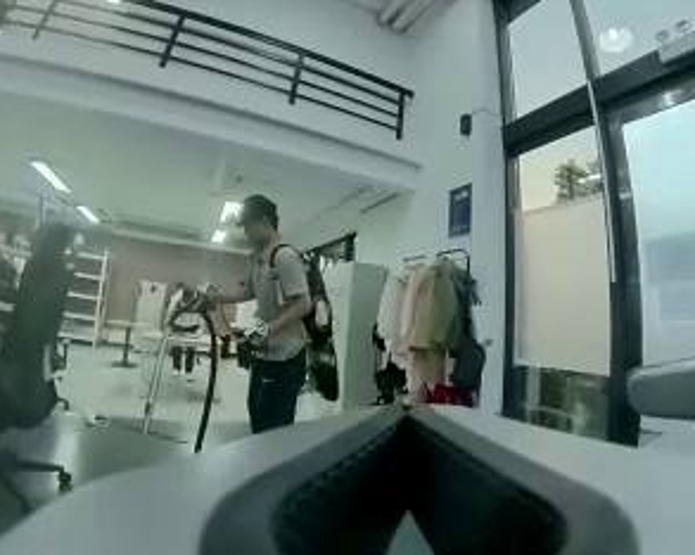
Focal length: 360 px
Ranking the spot at pixel (150, 129) and the spot at pixel (579, 326) by depth, the farther comes out as the spot at pixel (150, 129).
In the depth comparison of the spot at pixel (366, 247) and the spot at pixel (103, 115), the closer one is the spot at pixel (103, 115).
The spot at pixel (150, 129) lies at a distance from the spot at pixel (103, 115) of about 1.3 feet.
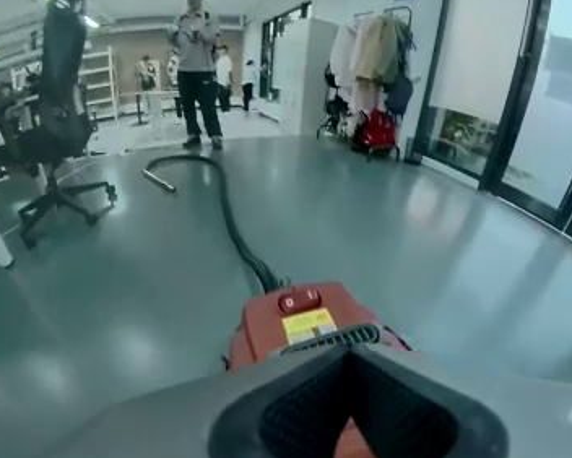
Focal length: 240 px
Ranking the spot at pixel (384, 146) and the spot at pixel (293, 88) by depth, the farther comes out as the spot at pixel (293, 88).
In the depth comparison of the spot at pixel (168, 283) and the spot at pixel (385, 64), the closer one is the spot at pixel (168, 283).
The spot at pixel (384, 146) lies at a distance from the spot at pixel (335, 80) of about 3.2 feet.
